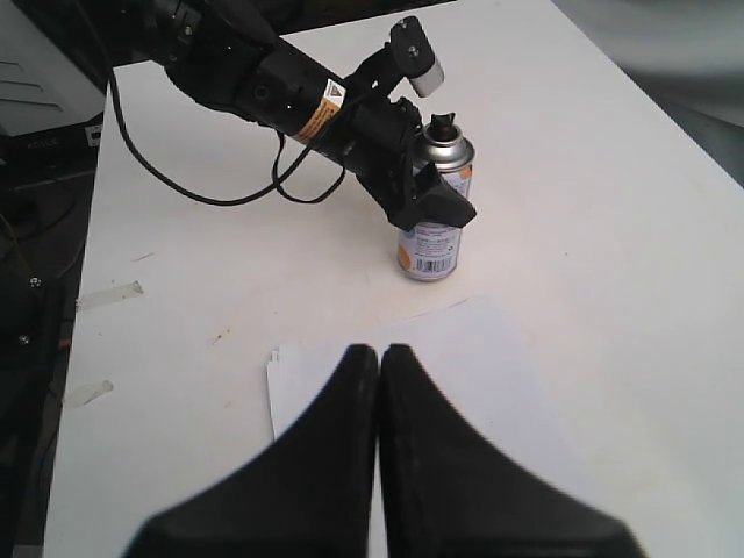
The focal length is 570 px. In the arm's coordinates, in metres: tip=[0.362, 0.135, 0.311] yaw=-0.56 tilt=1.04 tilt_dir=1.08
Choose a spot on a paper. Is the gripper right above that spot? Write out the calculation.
Paper: pixel (505, 362)
Going straight down, the gripper lands: below the picture
Gap right in the picture ≈ 0.080 m
Gap up in the picture ≈ 0.186 m
Picture right, in the arm's axes = (cos(yaw), sin(yaw)) = (cos(-0.56), sin(-0.56)) = (0.847, -0.531)
Picture up, in the arm's axes = (-sin(yaw), cos(yaw)) = (0.531, 0.847)
Move = gap right × picture right + gap up × picture up = 0.080 × (0.847, -0.531) + 0.186 × (0.531, 0.847) = (0.167, 0.115) m
Goal = tip + move = (0.362, 0.135) + (0.167, 0.115) = (0.529, 0.250) m
Distance to move = √(0.167² + 0.115²) = 0.203 m
Lined up (within 0.02 m)? 0.203 ≥ 0.02, so no
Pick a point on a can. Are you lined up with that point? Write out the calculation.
Can: pixel (431, 238)
Going straight down, the gripper lands: below the picture
Gap right in the picture ≈ 0.025 m
Gap up in the picture ≈ 0.273 m
Picture right, in the arm's axes = (cos(yaw), sin(yaw)) = (cos(-0.56), sin(-0.56)) = (0.847, -0.531)
Picture up, in the arm's axes = (-sin(yaw), cos(yaw)) = (0.531, 0.847)
Move = gap right × picture right + gap up × picture up = 0.025 × (0.847, -0.531) + 0.273 × (0.531, 0.847) = (0.166, 0.218) m
Goal = tip + move = (0.362, 0.135) + (0.166, 0.218) = (0.528, 0.353) m
Distance to move = √(0.166² + 0.218²) = 0.274 m
Lined up (within 0.02 m)? 0.274 ≥ 0.02, so no
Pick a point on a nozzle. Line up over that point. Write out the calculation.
Nozzle: pixel (440, 121)
Going straight down, the gripper lands: below the picture
Gap right in the picture ≈ 0.035 m
Gap up in the picture ≈ 0.321 m
Picture right, in the arm's axes = (cos(yaw), sin(yaw)) = (cos(-0.56), sin(-0.56)) = (0.847, -0.531)
Picture up, in the arm's axes = (-sin(yaw), cos(yaw)) = (0.531, 0.847)
Move = gap right × picture right + gap up × picture up = 0.035 × (0.847, -0.531) + 0.321 × (0.531, 0.847) = (0.200, 0.253) m
Goal = tip + move = (0.362, 0.135) + (0.200, 0.253) = (0.562, 0.388) m
Distance to move = √(0.200² + 0.253²) = 0.323 m
Already lined up (within 0.02 m)? 0.323 ≥ 0.02, so no
